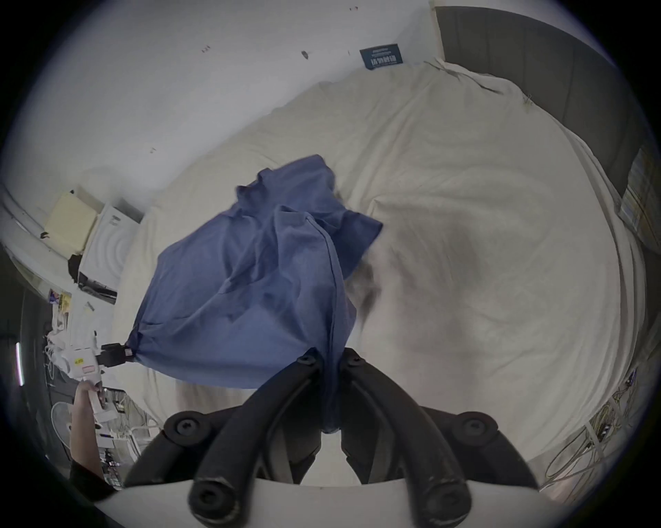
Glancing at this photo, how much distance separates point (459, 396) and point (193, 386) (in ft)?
1.045

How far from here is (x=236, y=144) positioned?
45.0 cm

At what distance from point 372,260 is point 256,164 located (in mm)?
310

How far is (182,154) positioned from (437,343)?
4.074 feet

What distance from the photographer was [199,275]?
24.7cm

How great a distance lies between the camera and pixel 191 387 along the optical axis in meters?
0.196

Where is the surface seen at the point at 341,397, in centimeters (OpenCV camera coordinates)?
(0.6, 6.5, 8.2)

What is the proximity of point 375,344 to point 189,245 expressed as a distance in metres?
0.344

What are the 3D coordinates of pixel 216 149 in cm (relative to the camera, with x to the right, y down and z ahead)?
(-38.4, -38.9, 51.4)

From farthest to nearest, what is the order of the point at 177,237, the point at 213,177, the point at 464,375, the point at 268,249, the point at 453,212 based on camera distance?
the point at 213,177 → the point at 177,237 → the point at 268,249 → the point at 453,212 → the point at 464,375

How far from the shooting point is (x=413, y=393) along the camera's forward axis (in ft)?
0.438

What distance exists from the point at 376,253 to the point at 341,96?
48.4 centimetres

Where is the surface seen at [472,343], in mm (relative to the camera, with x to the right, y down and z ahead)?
(123, 69, 131)

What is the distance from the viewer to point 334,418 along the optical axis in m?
0.082

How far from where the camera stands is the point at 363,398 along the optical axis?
0.064m

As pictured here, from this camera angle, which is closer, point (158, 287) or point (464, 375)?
point (464, 375)

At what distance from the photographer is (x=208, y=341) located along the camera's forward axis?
0.658 ft

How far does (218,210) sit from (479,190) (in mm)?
399

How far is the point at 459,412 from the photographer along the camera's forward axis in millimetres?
111

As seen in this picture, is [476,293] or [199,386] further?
[199,386]

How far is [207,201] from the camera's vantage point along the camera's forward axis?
0.349 m

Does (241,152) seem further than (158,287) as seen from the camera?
Yes

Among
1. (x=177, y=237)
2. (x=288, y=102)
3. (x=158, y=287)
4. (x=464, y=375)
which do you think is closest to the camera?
(x=464, y=375)
